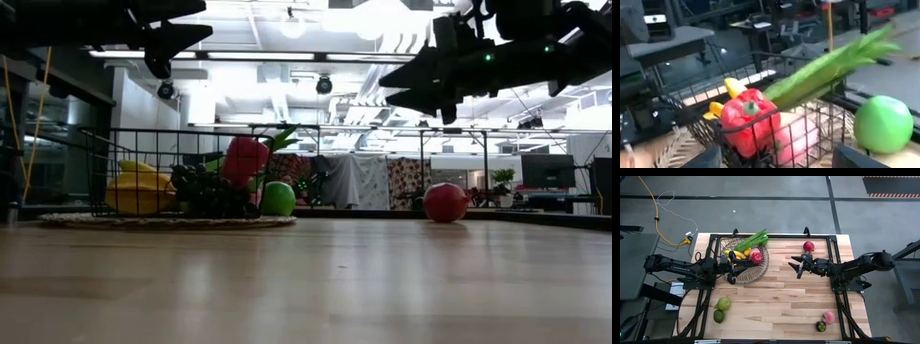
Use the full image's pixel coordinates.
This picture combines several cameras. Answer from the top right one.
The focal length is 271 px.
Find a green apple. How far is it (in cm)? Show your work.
Location: (882, 123)
Edges: (882, 153), (885, 95)
Size in the image = sqrt((885 - 882)^2 + (153 - 95)^2) = 58 px
Physical size: about 8.2 cm
Distance from the camera = focal length * physical size / size in the image = 271 * 8.2 / 58 = 38.3 cm
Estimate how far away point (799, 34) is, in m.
3.569
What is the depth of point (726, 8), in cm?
354.1
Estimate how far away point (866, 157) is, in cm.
9.1
